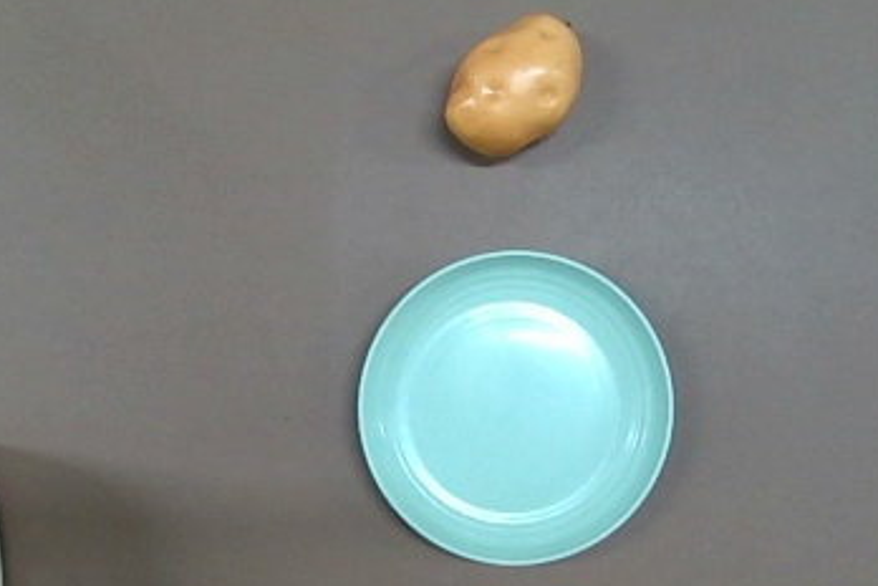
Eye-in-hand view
Query: Which would less easily pass through a narrow gap, the mint-green plate seen at (515,410) or the potato?
Result: the mint-green plate
Query: If the potato were used as a stand-in for the size of the mint-green plate seen at (515,410), would that underestimate or overestimate the size of the mint-green plate seen at (515,410)?
Result: underestimate
